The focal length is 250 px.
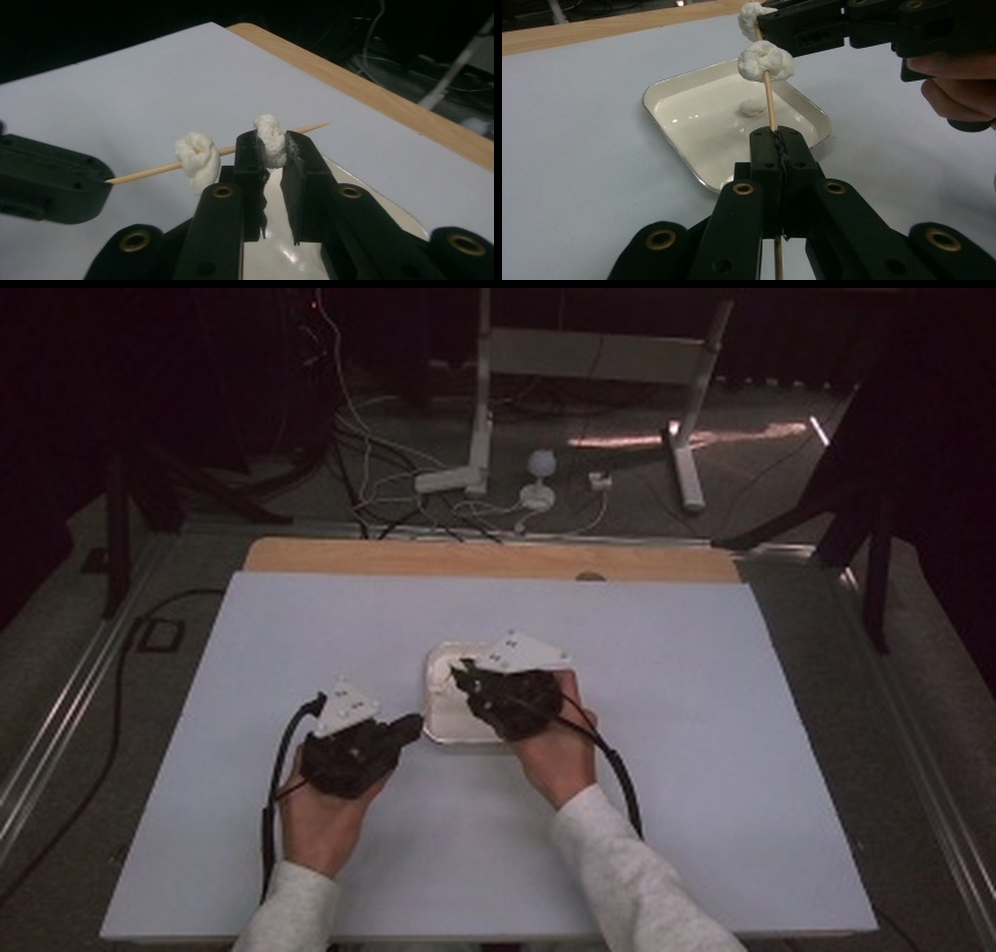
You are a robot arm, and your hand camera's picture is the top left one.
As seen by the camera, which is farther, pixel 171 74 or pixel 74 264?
pixel 171 74

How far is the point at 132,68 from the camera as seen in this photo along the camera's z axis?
1.193ft

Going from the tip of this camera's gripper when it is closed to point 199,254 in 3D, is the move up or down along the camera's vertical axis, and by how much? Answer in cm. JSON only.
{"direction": "down", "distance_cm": 1.6}

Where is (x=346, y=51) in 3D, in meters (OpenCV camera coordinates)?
(0.654, -0.575, 1.651)

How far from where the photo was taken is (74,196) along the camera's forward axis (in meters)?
0.092

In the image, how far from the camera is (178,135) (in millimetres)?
280

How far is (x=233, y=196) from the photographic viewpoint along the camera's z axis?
68 millimetres

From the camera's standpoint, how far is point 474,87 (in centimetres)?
155.9

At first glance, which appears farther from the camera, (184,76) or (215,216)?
(184,76)

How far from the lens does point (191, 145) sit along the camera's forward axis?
0.295 feet

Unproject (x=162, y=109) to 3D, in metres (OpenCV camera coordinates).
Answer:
(-0.102, -0.037, 0.308)

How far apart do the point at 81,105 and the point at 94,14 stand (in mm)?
284

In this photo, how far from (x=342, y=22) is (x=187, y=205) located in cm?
147.7

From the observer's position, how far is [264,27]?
1511mm

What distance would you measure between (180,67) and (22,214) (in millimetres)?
315

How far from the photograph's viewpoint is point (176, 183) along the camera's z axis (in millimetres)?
238

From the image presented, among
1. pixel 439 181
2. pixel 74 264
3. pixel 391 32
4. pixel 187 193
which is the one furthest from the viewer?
pixel 391 32

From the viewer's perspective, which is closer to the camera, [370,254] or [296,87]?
[370,254]

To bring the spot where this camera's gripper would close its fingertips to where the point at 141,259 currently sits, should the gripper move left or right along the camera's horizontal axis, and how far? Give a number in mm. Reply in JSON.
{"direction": "left", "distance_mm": 31}

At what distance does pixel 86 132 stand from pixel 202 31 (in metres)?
0.284

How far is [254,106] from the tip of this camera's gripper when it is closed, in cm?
21.8

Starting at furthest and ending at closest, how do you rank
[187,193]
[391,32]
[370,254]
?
[391,32] → [187,193] → [370,254]

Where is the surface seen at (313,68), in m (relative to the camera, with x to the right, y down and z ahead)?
(0.117, -0.124, 0.439)

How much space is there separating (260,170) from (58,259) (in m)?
0.195

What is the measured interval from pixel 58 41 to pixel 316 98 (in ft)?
1.528

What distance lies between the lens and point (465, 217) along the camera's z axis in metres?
0.236

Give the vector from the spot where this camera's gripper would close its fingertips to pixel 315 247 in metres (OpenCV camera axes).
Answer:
(0.047, 0.080, 0.093)
